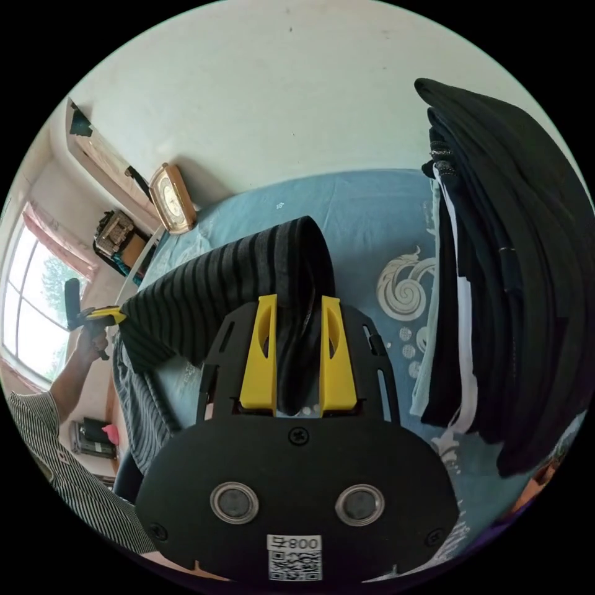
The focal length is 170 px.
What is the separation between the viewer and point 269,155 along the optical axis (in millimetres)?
369

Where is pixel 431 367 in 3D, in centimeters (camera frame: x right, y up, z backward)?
(10.8, -5.4, -11.4)

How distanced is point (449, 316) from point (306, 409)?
0.172m

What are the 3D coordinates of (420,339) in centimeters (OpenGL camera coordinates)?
(12.7, -3.9, -15.6)

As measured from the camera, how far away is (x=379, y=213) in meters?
0.245

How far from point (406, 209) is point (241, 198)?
1.627 ft

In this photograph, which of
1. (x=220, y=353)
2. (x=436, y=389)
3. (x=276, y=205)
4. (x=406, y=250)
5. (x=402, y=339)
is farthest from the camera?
(x=276, y=205)

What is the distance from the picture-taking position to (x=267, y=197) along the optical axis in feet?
1.372

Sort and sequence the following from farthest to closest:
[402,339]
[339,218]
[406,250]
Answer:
[339,218], [406,250], [402,339]

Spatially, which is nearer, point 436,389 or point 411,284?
point 436,389

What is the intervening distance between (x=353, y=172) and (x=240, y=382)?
440mm

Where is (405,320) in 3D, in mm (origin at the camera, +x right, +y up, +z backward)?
(117, -19, -171)

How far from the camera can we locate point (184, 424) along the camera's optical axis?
0.234 meters

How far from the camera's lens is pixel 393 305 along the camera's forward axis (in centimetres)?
18.4

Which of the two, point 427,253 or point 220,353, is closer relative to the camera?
point 220,353

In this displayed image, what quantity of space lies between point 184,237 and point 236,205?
0.329 m

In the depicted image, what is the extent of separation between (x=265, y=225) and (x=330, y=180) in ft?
0.594

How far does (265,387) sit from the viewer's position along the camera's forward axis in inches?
2.51

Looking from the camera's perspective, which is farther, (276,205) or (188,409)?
(276,205)

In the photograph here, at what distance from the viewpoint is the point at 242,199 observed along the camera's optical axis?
49.5 centimetres

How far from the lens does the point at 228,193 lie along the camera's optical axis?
557mm

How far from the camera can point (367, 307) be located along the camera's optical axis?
19.7 cm

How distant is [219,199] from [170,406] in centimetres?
72.6
